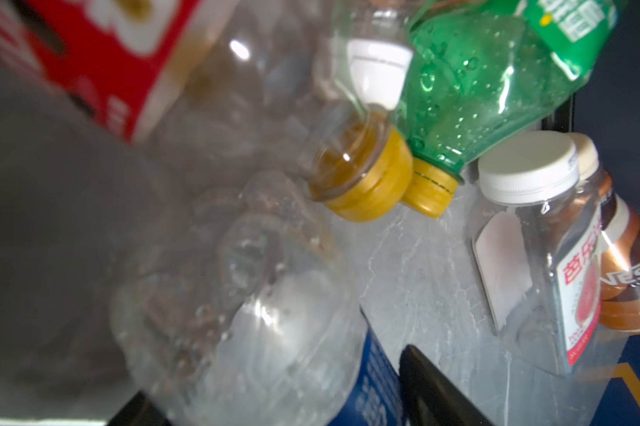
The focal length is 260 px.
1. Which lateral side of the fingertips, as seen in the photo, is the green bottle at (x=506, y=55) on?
Right.
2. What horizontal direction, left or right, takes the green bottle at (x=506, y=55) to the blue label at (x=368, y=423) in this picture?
Left.
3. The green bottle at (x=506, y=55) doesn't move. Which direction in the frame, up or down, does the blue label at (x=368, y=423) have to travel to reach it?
Up.
